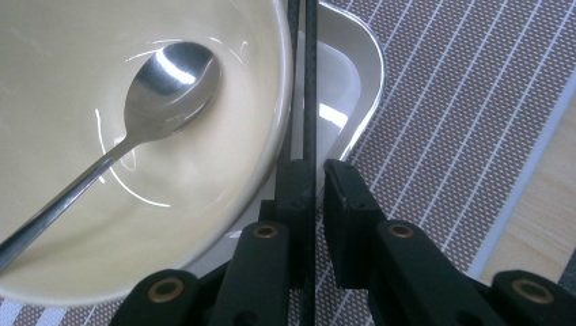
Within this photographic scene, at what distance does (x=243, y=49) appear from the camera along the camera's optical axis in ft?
0.39

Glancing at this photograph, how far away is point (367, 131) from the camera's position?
5.47 inches

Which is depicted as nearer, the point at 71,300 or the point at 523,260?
the point at 71,300

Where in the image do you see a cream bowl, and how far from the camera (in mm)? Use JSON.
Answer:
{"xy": [204, 169], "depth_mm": 133}

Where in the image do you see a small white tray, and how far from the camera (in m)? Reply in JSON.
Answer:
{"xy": [352, 75], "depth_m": 0.139}

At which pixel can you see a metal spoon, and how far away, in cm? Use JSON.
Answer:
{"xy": [170, 82], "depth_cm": 12.4}

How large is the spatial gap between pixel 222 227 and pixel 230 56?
0.09 metres

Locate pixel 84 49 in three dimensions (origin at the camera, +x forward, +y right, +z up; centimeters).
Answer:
(12.5, -8.7, 4.9)

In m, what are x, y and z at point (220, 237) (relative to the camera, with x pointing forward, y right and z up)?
(0.060, -0.014, -0.015)

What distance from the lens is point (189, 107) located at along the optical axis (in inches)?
4.87

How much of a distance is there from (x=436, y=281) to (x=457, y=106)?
10.7cm

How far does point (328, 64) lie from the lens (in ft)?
0.46

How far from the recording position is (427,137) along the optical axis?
0.14 meters

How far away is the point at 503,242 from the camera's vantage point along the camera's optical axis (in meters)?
0.14

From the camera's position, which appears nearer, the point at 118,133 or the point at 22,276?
the point at 22,276

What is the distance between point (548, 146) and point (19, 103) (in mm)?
234

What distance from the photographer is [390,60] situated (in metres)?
0.14

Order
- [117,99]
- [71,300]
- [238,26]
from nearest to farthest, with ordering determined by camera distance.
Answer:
[71,300]
[238,26]
[117,99]

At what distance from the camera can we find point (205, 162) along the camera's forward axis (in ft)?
0.44

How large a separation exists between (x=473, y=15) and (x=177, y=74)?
138 mm
